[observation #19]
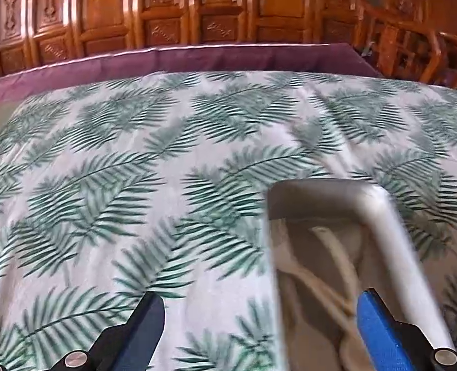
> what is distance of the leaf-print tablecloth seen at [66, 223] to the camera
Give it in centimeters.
32.2
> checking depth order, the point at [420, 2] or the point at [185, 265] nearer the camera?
point at [185, 265]
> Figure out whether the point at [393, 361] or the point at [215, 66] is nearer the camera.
point at [393, 361]
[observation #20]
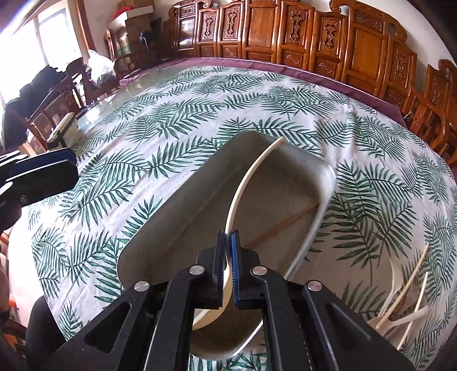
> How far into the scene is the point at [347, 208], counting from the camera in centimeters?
18.8
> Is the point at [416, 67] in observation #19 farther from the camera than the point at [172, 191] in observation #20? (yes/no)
yes
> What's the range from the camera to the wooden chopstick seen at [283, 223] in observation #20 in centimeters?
18.5
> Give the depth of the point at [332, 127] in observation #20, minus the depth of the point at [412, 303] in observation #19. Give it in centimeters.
6.8
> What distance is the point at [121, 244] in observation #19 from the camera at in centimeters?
30.1
